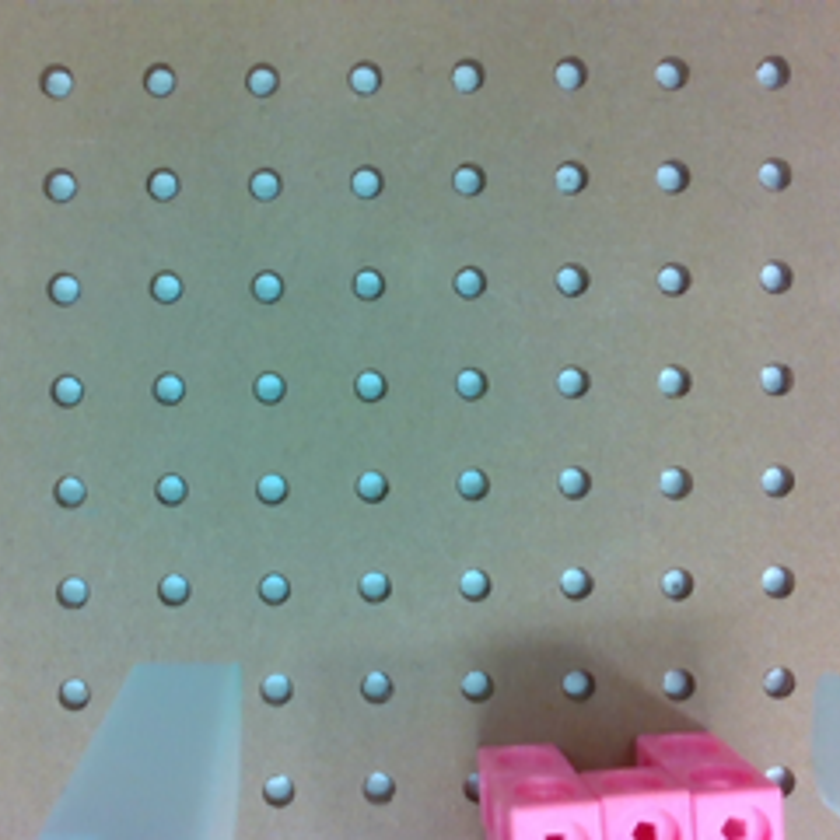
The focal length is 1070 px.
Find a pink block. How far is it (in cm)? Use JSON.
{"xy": [645, 803], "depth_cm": 23.3}
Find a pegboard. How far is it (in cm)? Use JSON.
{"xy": [558, 218], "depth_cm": 26.9}
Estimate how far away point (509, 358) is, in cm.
27.0
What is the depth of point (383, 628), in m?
0.27
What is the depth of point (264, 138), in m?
0.27
